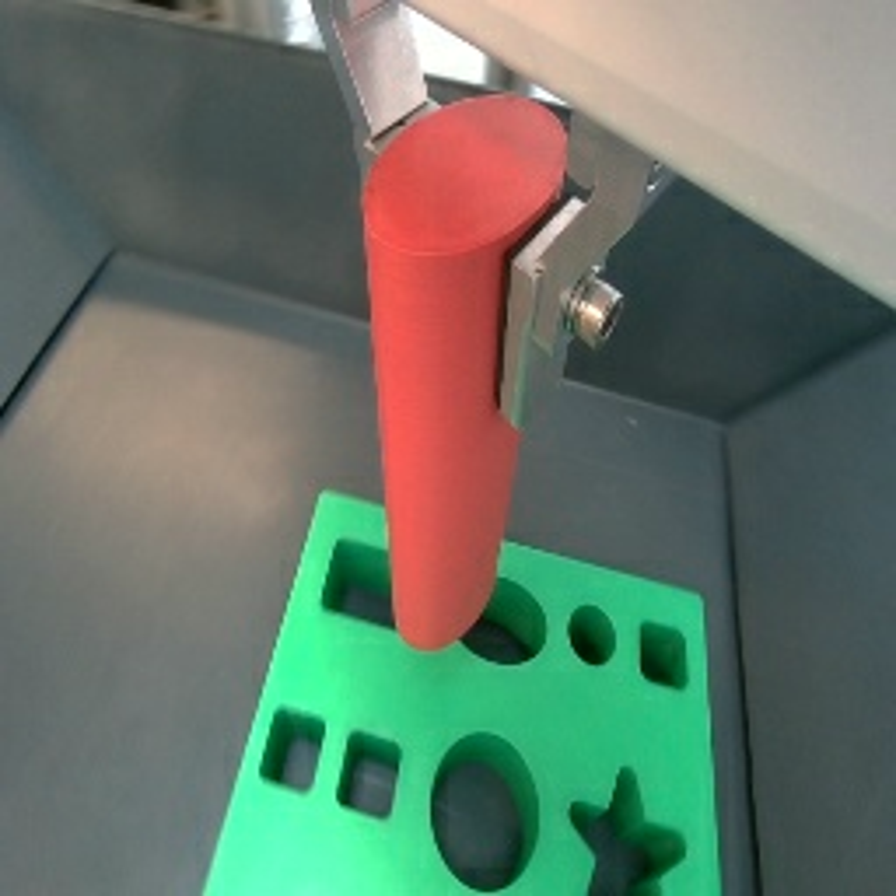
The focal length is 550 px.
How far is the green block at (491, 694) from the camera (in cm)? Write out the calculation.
True size ≈ 23.2 cm
Edge pixels: (264, 694), (705, 694)
Apparent size = 705 - 264 = 441 px
Depth = focal length · true size / apparent size = 550 · 23.2 / 441 = 28.9 cm
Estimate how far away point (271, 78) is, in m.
0.37
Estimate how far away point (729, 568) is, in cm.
38.1
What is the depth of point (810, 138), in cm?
6.2
